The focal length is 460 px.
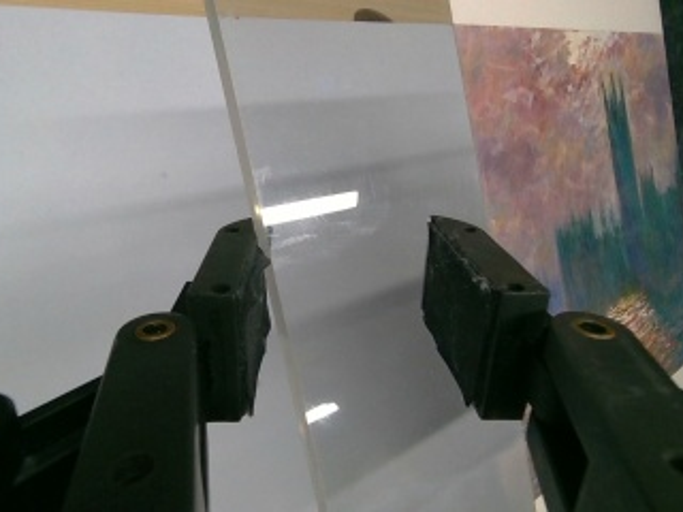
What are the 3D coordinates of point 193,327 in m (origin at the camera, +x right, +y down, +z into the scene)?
(-0.024, 0.011, 0.073)

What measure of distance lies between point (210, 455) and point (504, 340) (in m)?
0.149

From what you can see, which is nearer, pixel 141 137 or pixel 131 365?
pixel 131 365

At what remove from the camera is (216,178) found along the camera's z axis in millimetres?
241

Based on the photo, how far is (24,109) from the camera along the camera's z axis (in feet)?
0.681

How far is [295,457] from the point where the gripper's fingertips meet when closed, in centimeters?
12.6

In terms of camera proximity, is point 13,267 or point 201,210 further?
point 201,210

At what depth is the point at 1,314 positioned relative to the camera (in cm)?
17.1

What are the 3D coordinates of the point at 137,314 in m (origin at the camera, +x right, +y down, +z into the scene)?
(-0.088, 0.025, 0.194)

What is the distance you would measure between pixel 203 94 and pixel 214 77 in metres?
0.016

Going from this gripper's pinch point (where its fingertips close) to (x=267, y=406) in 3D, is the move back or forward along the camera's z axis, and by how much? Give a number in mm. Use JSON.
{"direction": "forward", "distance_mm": 93}

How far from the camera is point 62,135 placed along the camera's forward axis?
0.211 m

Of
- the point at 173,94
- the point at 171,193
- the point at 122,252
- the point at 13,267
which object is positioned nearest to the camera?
the point at 13,267

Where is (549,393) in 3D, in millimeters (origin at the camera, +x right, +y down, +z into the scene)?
(33, 22, 75)

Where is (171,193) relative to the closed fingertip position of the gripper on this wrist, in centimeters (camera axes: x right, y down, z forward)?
(-8.8, -3.3, 11.4)

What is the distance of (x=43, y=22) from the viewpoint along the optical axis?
0.231 metres

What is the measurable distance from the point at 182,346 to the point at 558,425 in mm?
58

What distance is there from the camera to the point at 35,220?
19.0 centimetres

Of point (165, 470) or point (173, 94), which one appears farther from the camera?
point (173, 94)

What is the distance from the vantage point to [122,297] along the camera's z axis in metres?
0.194

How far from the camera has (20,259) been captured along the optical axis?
0.182 metres

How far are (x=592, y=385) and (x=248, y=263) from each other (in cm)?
5.9

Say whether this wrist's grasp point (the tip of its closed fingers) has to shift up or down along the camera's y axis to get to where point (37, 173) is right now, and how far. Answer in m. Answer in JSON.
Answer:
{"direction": "up", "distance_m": 0.039}

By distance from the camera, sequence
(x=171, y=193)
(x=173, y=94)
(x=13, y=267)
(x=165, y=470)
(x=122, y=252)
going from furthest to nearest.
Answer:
1. (x=173, y=94)
2. (x=171, y=193)
3. (x=122, y=252)
4. (x=13, y=267)
5. (x=165, y=470)

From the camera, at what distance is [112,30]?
24.9cm

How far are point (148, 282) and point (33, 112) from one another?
0.100m

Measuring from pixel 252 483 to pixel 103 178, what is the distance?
0.501 feet
